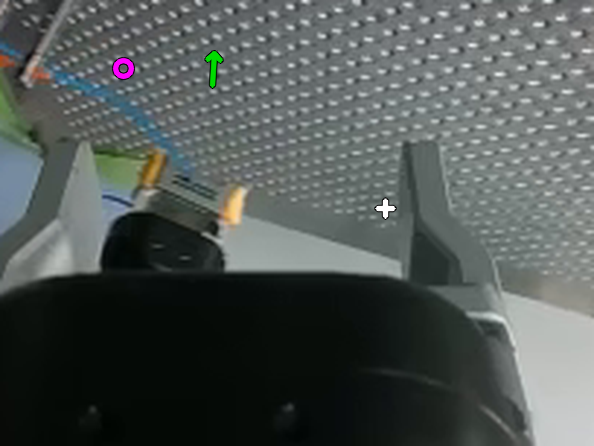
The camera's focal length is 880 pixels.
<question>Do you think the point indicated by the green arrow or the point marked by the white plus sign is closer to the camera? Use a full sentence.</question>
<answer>In the comparison between the point indicated by the green arrow and the point marked by the white plus sign, the closer to the camera is the point indicated by the green arrow.</answer>
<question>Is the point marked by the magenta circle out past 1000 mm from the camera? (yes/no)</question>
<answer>No</answer>
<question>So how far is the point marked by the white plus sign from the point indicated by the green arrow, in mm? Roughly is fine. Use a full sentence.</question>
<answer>The point marked by the white plus sign and the point indicated by the green arrow sit about 208 mm from each other.</answer>
